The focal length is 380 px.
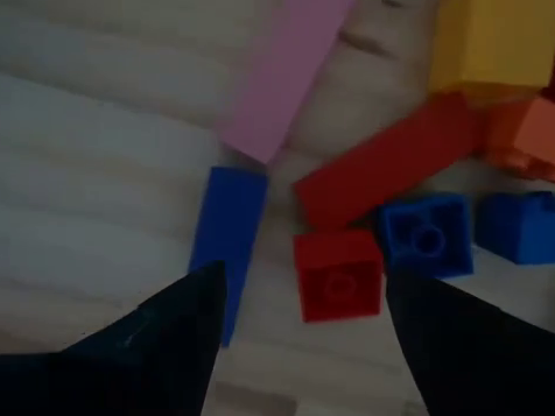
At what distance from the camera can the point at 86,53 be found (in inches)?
6.32

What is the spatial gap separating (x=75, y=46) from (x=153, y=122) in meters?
0.045

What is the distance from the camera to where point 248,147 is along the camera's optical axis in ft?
0.503

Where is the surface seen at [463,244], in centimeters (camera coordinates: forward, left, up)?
(15.0, -7.4, -1.4)

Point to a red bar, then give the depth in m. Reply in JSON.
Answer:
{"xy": [388, 156], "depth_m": 0.155}

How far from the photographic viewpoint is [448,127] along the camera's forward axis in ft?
0.494

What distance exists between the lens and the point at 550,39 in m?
0.135

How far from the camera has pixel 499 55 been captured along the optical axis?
135 mm

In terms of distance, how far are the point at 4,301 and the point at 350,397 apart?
0.172m

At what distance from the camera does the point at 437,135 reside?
0.152 m

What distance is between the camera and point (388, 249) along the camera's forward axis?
0.152 m

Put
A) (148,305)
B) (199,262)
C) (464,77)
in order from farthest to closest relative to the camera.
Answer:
(199,262)
(464,77)
(148,305)

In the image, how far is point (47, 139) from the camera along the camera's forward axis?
0.165 metres

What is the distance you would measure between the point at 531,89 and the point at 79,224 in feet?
0.634

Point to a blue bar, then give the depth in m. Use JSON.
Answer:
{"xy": [229, 232], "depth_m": 0.159}

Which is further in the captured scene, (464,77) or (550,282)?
(550,282)

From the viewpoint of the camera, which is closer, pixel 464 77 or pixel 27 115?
pixel 464 77

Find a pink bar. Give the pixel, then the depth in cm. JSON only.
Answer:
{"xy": [283, 75], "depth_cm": 15.0}

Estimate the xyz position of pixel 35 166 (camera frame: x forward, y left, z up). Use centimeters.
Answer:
(16.7, 10.8, 1.9)

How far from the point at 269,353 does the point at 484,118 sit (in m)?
0.139

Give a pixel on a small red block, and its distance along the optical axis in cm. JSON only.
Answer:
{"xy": [338, 275], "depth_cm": 15.1}
